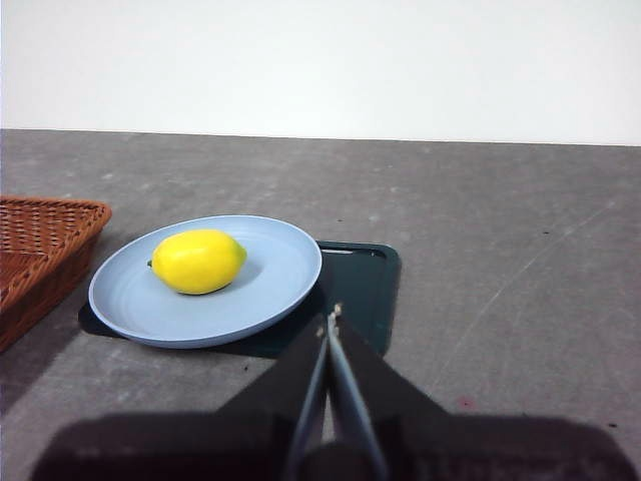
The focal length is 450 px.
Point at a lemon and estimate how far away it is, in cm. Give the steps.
Position in the image: (198, 261)
Opposite edges: (151, 262), (243, 262)
Apparent size = 243 - 151 = 92 px
True size: about 7.6 cm
Distance = focal length * true size / apparent size = 450 * 7.6 / 92 = 37.2 cm
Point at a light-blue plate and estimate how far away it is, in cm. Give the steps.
Position in the image: (130, 300)
Opposite edges: (90, 305), (321, 259)
Apparent size = sqrt((321 - 90)^2 + (305 - 259)^2) = 236 px
True size: about 19.1 cm
Distance = focal length * true size / apparent size = 450 * 19.1 / 236 = 36.4 cm
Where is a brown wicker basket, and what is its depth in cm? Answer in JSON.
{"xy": [47, 234], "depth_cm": 47.0}
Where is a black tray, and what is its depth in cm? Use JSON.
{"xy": [359, 273], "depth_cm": 43.2}
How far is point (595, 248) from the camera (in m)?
0.461
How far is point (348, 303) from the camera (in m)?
0.395
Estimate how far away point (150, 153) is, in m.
0.760
